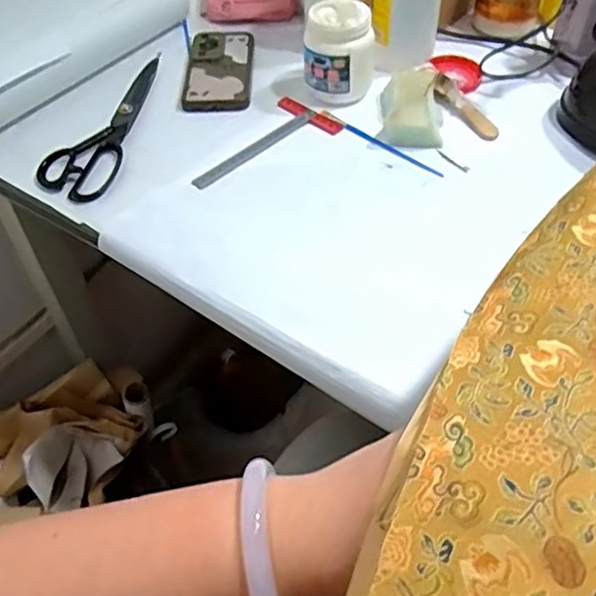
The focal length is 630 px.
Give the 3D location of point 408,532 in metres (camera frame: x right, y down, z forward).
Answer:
(0.042, 0.090, 0.246)

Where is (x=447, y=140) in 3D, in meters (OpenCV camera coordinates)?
(0.158, -0.166, 0.658)

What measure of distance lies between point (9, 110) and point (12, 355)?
0.386 metres

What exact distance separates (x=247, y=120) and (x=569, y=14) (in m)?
0.382

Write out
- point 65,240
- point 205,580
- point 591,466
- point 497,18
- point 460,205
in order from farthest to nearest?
point 65,240 → point 497,18 → point 460,205 → point 205,580 → point 591,466

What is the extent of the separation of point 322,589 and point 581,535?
0.115m

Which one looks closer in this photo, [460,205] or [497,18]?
[460,205]

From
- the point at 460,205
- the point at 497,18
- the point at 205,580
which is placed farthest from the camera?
the point at 497,18

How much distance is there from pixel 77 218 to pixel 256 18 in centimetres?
40.4

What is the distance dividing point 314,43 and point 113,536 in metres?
0.541

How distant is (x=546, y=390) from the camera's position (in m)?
0.272

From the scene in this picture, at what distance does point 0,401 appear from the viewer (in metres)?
0.945

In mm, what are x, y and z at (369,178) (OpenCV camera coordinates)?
(72, -120, 626)

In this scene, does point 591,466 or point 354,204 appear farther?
point 354,204

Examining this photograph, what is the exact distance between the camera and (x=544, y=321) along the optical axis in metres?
0.300

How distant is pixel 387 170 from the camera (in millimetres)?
631

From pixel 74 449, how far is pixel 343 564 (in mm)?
708

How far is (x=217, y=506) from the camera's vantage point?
12.36 inches

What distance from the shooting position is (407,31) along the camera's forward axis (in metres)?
0.721

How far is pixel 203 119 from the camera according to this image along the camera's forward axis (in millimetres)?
700

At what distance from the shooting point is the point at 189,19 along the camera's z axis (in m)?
0.857

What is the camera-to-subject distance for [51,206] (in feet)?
2.048

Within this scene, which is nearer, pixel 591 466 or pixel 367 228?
pixel 591 466
